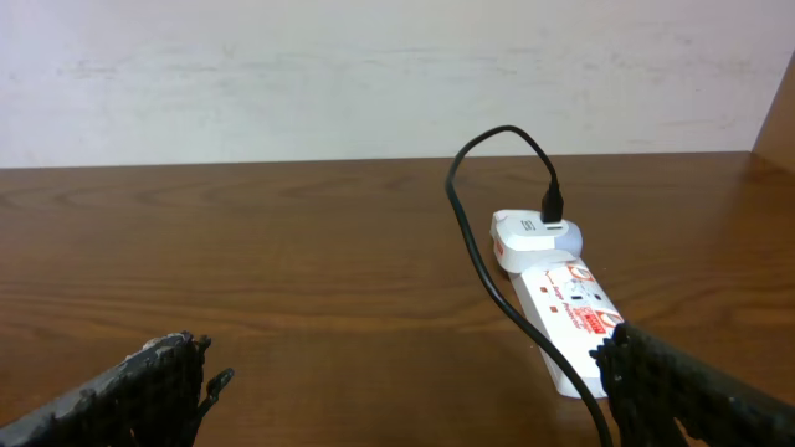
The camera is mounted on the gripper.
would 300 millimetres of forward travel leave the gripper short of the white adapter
no

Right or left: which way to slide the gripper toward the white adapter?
right

